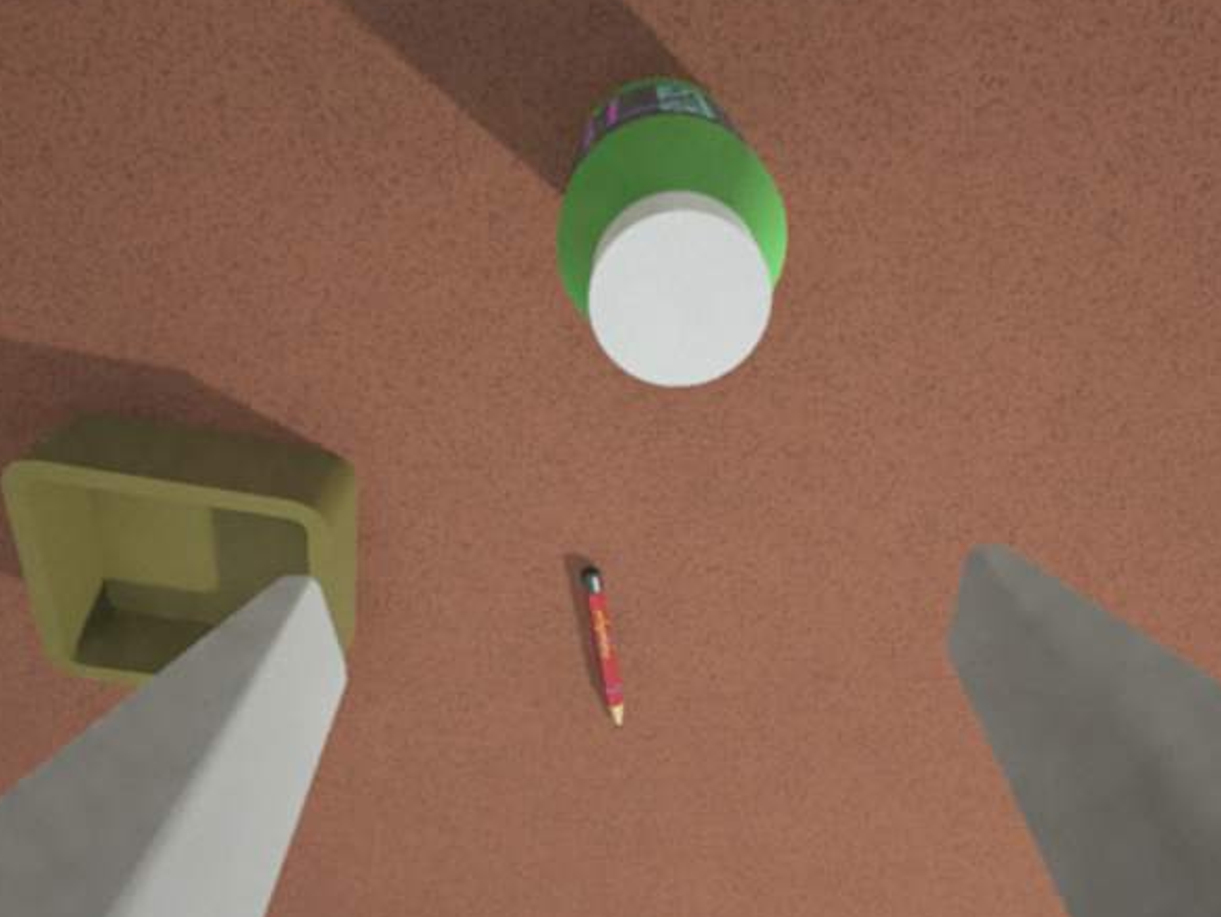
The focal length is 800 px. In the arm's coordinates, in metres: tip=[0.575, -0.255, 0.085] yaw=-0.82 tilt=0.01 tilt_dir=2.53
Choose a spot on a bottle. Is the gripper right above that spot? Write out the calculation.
Bottle: pixel (670, 233)
Spot straight below the gripper: (635, 347)
Error right in the picture ≈ 0.007 m
Error up in the picture ≈ 0.031 m
Picture right, in the arm's axes = (cos(yaw), sin(yaw)) = (cos(-0.82), sin(-0.82)) = (0.682, -0.731)
Picture up, in the arm's axes = (-sin(yaw), cos(yaw)) = (0.731, 0.682)
Move = error right × picture right + error up × picture up = 0.007 × (0.682, -0.731) + 0.031 × (0.731, 0.682) = (0.027, 0.016) m
New position = tip + move = (0.575, -0.255) + (0.027, 0.016) = (0.602, -0.239) m
Length of the move = √(0.027² + 0.016²) = 0.031 m
Lined up (within 0.02 m)? 0.031 ≥ 0.02, so no
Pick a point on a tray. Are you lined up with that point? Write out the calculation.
Tray: pixel (170, 557)
Spot straight below the gripper: (635, 347)
Error right in the picture ≈ -0.171 m
Error up in the picture ≈ -0.104 m
Picture right, in the arm's axes = (cos(yaw), sin(yaw)) = (cos(-0.82), sin(-0.82)) = (0.682, -0.731)
Picture up, in the arm's axes = (-sin(yaw), cos(yaw)) = (0.731, 0.682)
Move = error right × picture right + error up × picture up = -0.171 × (0.682, -0.731) + (-0.104) × (0.731, 0.682) = (-0.193, 0.054) m
New position = tip + move = (0.575, -0.255) + (-0.193, 0.054) = (0.382, -0.201) m
Length of the move = √((-0.193)² + 0.054²) = 0.200 m
Lined up (within 0.02 m)? 0.200 ≥ 0.02, so no
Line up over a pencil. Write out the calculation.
Pencil: pixel (603, 638)
Spot straight below the gripper: (635, 347)
Error right in the picture ≈ -0.018 m
Error up in the picture ≈ -0.148 m
Picture right, in the arm's axes = (cos(yaw), sin(yaw)) = (cos(-0.82), sin(-0.82)) = (0.682, -0.731)
Picture up, in the arm's axes = (-sin(yaw), cos(yaw)) = (0.731, 0.682)
Move = error right × picture right + error up × picture up = -0.018 × (0.682, -0.731) + (-0.148) × (0.731, 0.682) = (-0.120, -0.088) m
New position = tip + move = (0.575, -0.255) + (-0.120, -0.088) = (0.455, -0.343) m
Length of the move = √((-0.120)² + (-0.088)²) = 0.149 m
Lined up to begin with (within 0.02 m)? 0.149 ≥ 0.02, so no
